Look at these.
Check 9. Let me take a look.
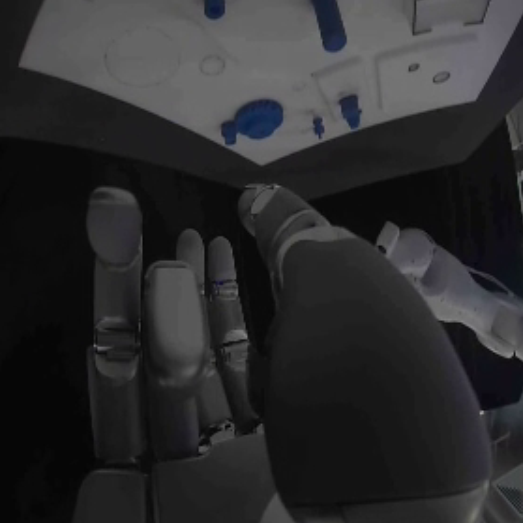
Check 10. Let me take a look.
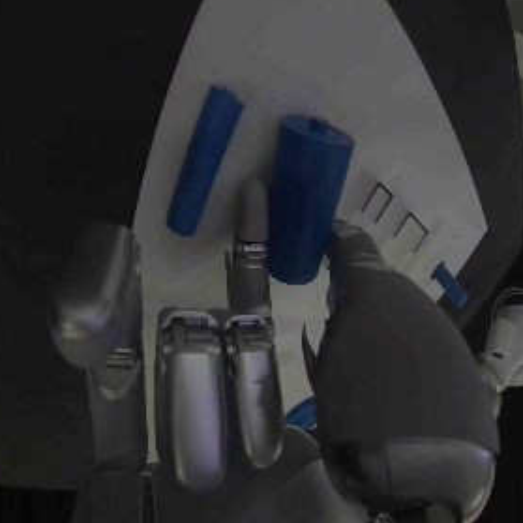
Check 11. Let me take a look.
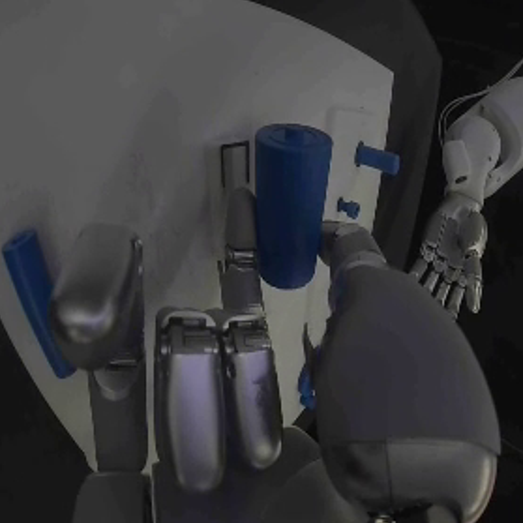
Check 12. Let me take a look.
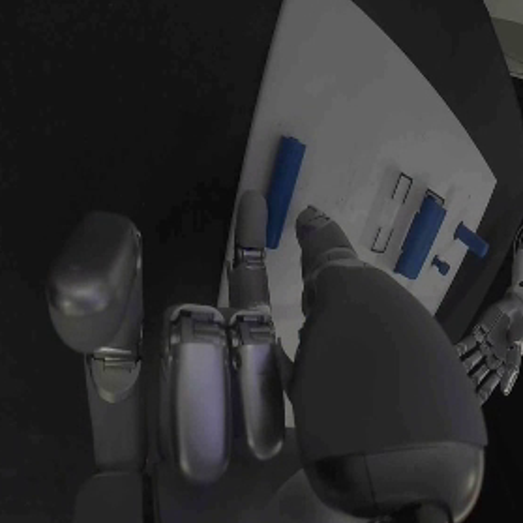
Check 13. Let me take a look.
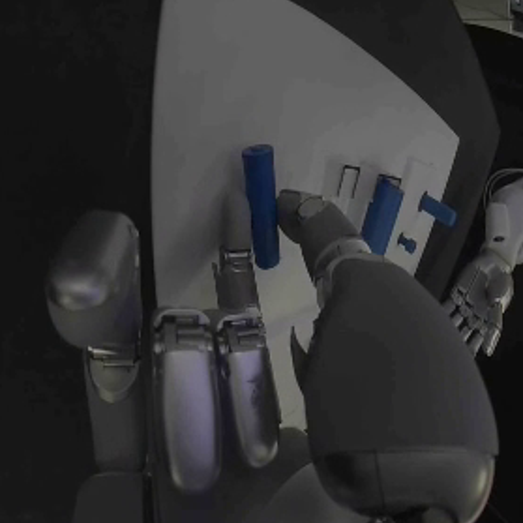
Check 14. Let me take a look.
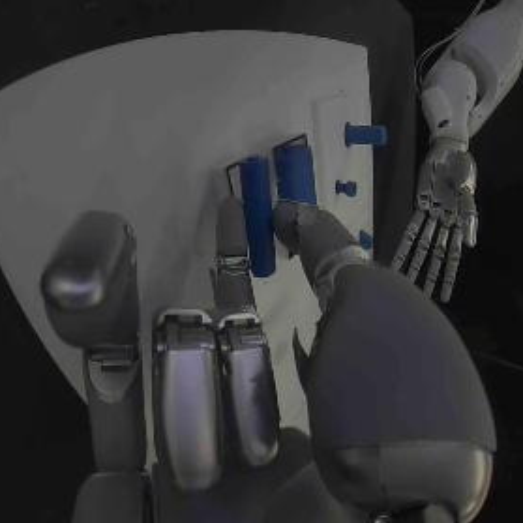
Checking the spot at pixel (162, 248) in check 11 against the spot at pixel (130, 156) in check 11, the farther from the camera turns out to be the spot at pixel (162, 248) in check 11.
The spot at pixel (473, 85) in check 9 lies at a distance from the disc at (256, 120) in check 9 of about 31 centimetres.
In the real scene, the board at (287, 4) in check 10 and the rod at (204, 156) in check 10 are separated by 6 centimetres, point to point.
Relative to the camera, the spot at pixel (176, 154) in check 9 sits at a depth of 35 centimetres.
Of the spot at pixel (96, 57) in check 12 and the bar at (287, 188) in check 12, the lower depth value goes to the spot at pixel (96, 57) in check 12.
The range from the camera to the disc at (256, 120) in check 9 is 28 centimetres.
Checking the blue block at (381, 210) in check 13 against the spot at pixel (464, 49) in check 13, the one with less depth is the blue block at (381, 210) in check 13.
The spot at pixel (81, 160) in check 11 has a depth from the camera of 9 centimetres.
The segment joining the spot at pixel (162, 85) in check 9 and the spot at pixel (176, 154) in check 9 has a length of 15 centimetres.
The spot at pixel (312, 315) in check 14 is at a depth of 27 centimetres.
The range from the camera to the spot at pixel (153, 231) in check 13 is 12 centimetres.
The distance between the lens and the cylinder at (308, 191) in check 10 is 10 centimetres.
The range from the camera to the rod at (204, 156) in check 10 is 9 centimetres.
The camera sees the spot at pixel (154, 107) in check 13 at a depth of 10 centimetres.
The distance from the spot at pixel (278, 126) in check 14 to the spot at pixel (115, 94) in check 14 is 12 centimetres.
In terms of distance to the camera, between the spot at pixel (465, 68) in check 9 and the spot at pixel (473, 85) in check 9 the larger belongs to the spot at pixel (473, 85) in check 9.
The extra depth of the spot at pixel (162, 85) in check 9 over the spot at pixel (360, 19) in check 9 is 4 centimetres.
